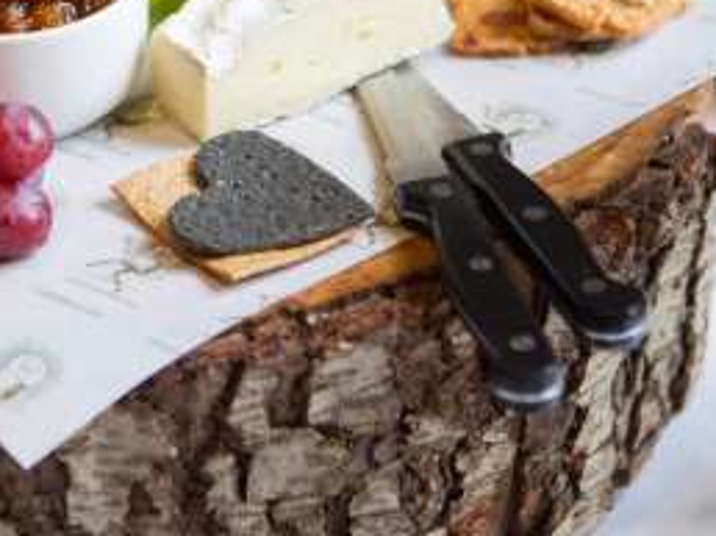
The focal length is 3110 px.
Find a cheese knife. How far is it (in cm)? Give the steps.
Location: (462, 245)
Edges: (376, 76), (542, 406)
Size in pixels = √((542 − 376)² + (406 − 76)²) = 369 px
Real size ≈ 10.9 cm
Distance from the camera = focal length × real size / size in pixels = 3110 × 10.9 / 369 = 91.9 cm
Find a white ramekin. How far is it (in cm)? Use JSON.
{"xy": [31, 56], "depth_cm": 97.0}
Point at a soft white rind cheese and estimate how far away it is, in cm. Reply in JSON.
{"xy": [301, 20], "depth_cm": 98.9}
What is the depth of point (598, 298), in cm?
88.7
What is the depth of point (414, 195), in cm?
94.0
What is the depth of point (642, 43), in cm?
103.1
